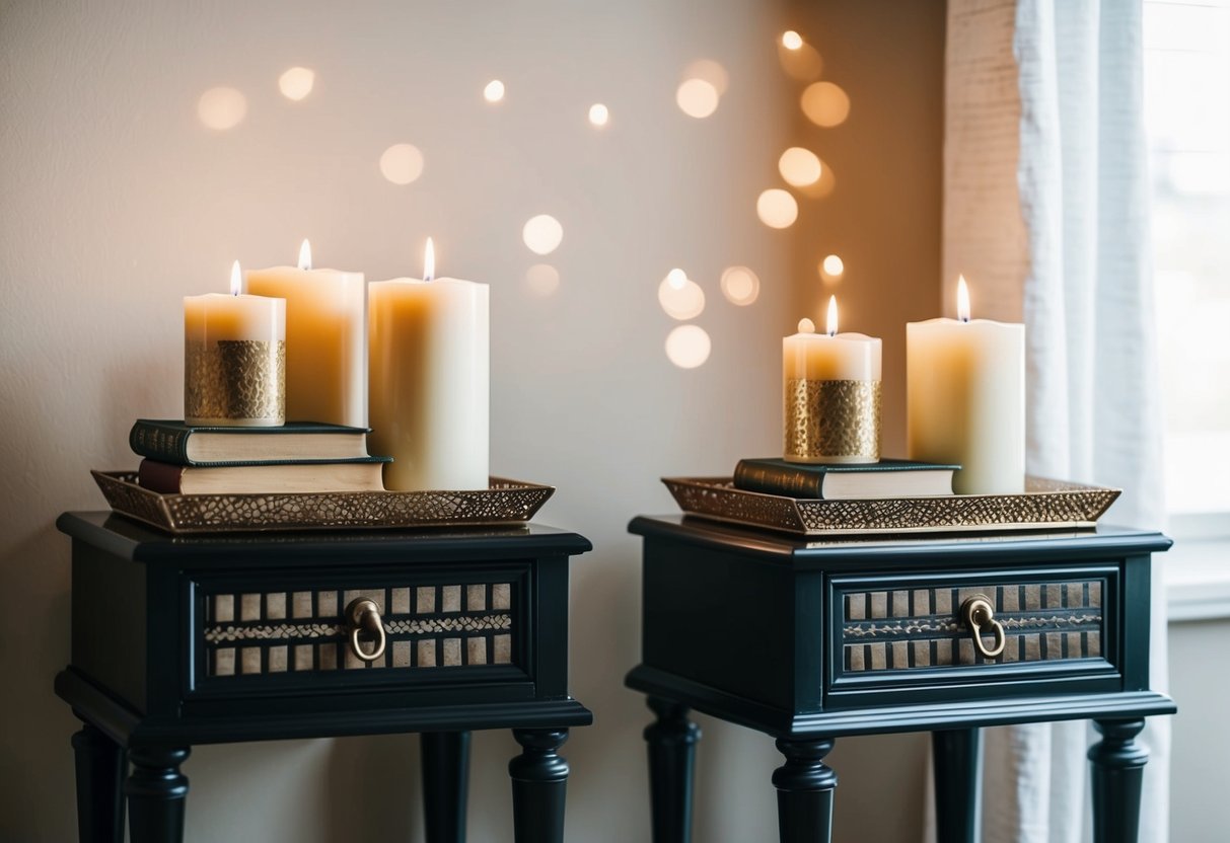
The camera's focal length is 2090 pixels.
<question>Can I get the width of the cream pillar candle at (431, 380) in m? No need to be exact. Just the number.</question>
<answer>0.1</answer>
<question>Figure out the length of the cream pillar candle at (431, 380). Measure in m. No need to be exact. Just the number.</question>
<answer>0.2</answer>
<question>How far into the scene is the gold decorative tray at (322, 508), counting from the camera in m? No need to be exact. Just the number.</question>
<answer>1.5</answer>
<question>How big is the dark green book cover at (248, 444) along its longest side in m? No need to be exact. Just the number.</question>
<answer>0.2</answer>
